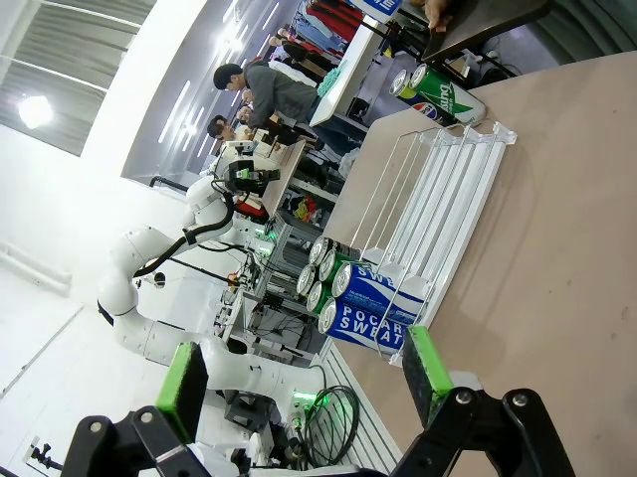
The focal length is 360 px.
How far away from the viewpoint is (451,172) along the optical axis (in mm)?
581

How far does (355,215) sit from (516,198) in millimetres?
548

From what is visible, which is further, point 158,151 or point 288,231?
point 158,151

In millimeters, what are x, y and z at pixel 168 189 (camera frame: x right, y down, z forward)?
(-1984, -775, 4468)

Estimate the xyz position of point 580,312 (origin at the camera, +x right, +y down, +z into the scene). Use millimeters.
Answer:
(252, 62, 282)

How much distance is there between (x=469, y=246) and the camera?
0.483 m

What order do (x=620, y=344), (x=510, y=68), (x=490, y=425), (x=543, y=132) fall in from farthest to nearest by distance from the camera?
(x=510, y=68) → (x=543, y=132) → (x=620, y=344) → (x=490, y=425)

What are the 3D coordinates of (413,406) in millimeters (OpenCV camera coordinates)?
(131, 221, 459)

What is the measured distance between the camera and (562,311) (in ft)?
0.995

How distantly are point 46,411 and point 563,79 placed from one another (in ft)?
12.689

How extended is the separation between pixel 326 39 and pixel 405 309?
4.844 metres

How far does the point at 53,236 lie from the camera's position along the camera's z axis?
12.048ft

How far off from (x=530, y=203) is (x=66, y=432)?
3.563 m

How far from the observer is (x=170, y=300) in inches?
123.17

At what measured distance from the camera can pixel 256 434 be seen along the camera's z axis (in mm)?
1244

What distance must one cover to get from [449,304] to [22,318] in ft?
14.744

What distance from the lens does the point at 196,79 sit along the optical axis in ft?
15.828

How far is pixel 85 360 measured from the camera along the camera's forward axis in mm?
3210

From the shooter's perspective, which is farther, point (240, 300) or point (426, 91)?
point (240, 300)

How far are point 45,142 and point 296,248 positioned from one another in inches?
134.69

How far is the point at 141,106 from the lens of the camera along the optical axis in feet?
12.071

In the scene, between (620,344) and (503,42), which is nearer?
(620,344)

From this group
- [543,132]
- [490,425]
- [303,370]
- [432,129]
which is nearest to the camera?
[490,425]
